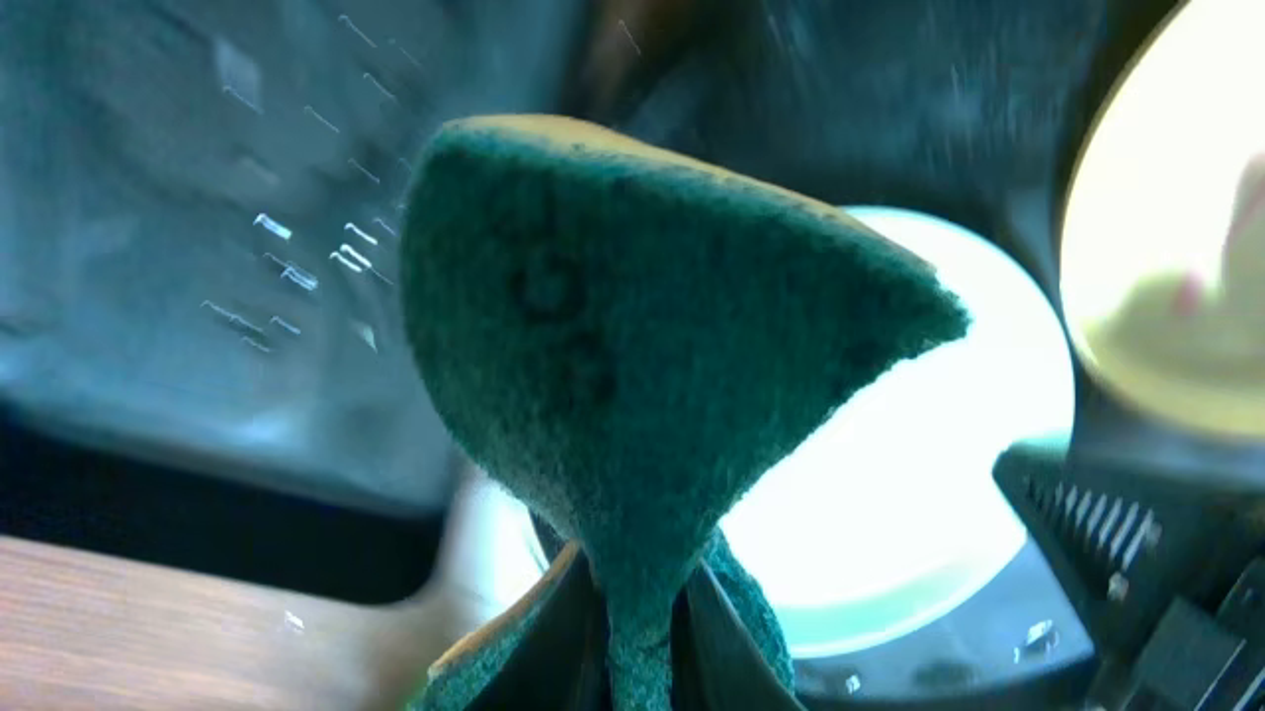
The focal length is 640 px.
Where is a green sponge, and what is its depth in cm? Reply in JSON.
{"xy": [657, 307], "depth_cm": 6.8}
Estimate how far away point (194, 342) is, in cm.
23.1
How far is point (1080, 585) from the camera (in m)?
0.220
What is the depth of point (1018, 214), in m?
0.227
